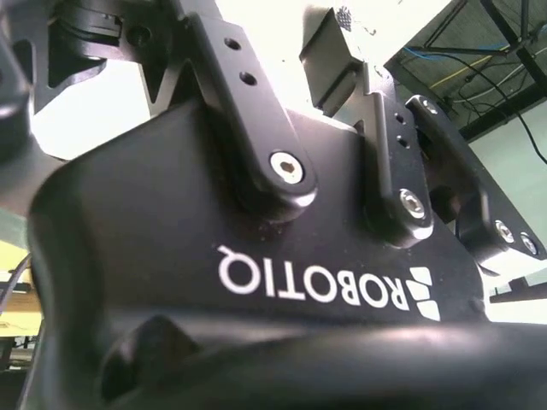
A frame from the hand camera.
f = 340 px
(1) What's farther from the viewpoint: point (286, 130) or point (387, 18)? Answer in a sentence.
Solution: That's point (387, 18).
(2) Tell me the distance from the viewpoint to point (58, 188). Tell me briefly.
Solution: Looks like 63 mm.
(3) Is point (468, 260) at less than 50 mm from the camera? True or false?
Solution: false
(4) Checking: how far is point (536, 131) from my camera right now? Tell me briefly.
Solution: Approximately 1403 mm.
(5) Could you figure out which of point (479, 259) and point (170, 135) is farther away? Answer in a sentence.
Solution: My answer is point (479, 259).
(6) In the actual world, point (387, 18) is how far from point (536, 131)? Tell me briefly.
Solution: roughly 1434 mm
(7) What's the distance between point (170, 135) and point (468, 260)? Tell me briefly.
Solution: 95 mm or so.
